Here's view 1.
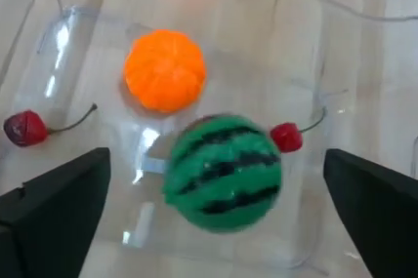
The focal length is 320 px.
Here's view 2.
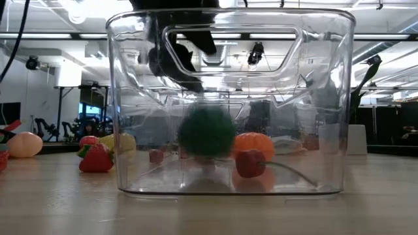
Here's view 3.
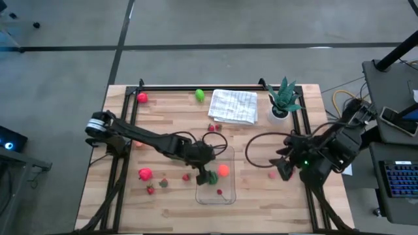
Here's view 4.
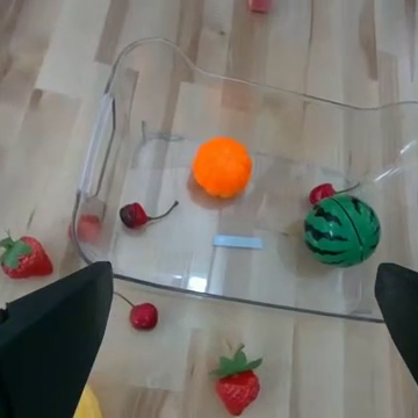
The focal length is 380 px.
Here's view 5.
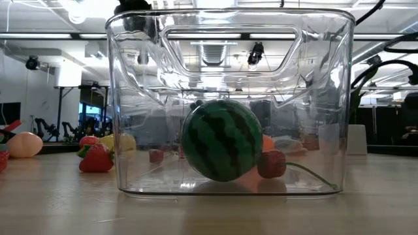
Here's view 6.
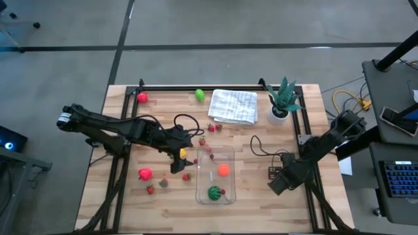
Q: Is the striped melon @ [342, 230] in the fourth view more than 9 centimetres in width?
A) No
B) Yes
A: A)
